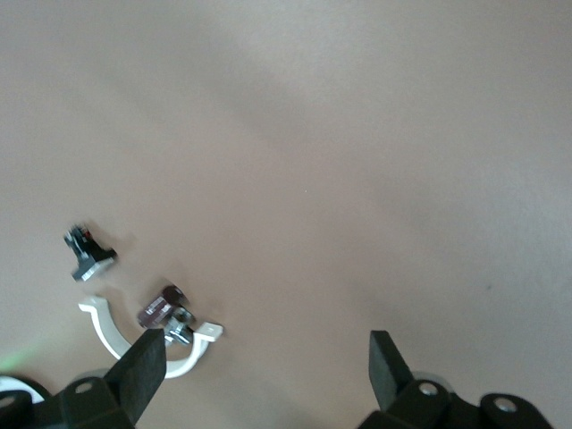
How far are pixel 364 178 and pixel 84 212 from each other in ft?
1.140

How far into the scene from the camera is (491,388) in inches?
14.64

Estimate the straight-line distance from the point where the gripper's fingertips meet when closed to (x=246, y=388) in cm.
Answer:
33.9

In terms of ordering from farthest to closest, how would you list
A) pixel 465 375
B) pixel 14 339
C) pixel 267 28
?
pixel 14 339
pixel 465 375
pixel 267 28

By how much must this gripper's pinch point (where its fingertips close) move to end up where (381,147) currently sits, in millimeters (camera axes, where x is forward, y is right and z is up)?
(161, 97, 129)

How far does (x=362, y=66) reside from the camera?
1.012 feet

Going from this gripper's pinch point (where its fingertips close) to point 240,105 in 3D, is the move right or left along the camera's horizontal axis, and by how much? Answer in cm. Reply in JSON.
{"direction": "left", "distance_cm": 3.8}

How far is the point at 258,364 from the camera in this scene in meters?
0.440

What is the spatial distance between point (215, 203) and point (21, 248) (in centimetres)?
31.3

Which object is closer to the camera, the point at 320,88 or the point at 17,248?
the point at 320,88

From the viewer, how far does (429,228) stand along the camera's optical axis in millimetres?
337

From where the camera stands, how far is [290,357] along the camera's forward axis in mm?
424

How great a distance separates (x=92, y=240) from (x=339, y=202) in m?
0.320

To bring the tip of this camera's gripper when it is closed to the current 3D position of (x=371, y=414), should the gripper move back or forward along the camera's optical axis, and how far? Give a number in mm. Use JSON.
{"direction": "back", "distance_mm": 77}

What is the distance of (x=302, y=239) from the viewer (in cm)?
37.3

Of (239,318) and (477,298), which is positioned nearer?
(477,298)

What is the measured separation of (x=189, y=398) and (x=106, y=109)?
397 millimetres

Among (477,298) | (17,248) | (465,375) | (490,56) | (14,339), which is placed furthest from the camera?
(14,339)

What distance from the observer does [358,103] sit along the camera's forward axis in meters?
0.318

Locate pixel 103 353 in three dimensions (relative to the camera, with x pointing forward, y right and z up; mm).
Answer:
(506, -273, -199)

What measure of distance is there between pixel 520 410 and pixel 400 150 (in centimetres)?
26.0

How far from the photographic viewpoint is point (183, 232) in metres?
0.408

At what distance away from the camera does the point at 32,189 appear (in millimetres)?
444

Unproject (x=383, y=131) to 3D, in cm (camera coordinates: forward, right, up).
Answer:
(32.0, 8.8, 8.0)

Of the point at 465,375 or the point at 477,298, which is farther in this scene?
the point at 465,375

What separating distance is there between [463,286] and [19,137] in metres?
0.541

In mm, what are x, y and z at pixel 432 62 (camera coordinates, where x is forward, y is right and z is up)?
(294, 123, 134)
